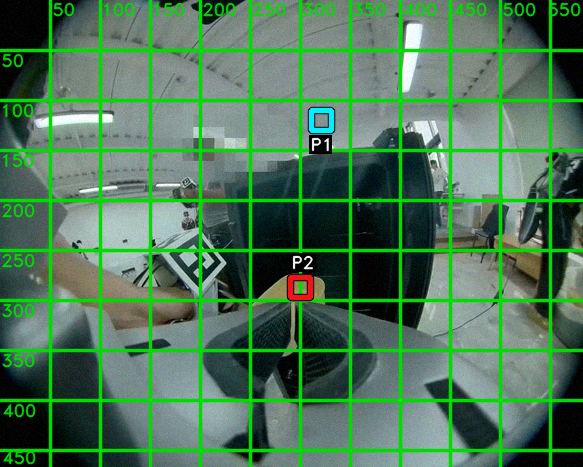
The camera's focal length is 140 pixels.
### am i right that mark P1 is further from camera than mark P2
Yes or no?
yes

